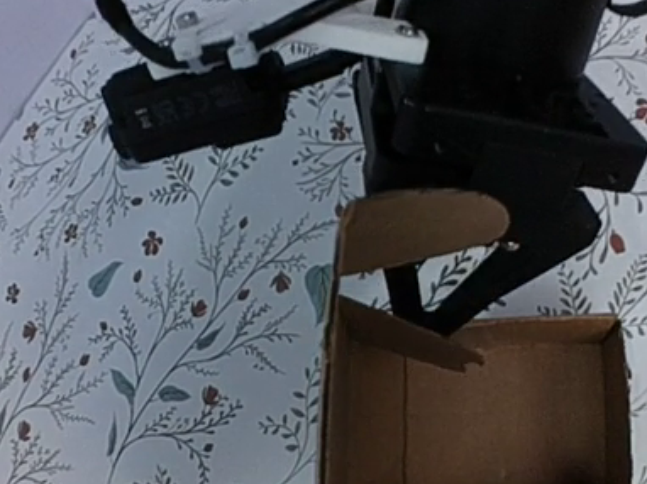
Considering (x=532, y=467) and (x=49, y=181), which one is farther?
(x=49, y=181)

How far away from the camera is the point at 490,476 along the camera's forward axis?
0.252 m

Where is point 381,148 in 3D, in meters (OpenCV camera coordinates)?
(0.015, -0.023, 0.142)

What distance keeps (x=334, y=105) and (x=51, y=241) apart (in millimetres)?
236

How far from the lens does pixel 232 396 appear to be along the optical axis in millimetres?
317

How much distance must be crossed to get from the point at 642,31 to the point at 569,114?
22.0cm

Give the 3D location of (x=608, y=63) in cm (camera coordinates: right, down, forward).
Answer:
(16.4, -10.1, 29.3)

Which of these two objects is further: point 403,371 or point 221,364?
point 221,364

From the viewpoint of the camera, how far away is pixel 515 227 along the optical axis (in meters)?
0.143

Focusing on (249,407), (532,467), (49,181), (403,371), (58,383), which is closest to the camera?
(532,467)

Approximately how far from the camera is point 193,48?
0.136 m

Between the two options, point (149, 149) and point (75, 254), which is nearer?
point (149, 149)

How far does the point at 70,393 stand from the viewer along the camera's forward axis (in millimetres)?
360

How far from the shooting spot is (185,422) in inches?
12.74

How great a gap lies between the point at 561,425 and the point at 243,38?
0.728 ft

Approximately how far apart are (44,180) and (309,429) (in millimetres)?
296

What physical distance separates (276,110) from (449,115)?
55 millimetres

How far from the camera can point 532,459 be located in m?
0.248

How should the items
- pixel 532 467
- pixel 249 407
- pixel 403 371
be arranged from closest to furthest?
pixel 532 467
pixel 403 371
pixel 249 407

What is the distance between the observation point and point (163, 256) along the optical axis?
0.363m

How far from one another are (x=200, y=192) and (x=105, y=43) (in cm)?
19.5

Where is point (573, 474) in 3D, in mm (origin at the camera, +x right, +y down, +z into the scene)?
(117, 109, 239)

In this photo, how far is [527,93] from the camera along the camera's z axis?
5.30 inches
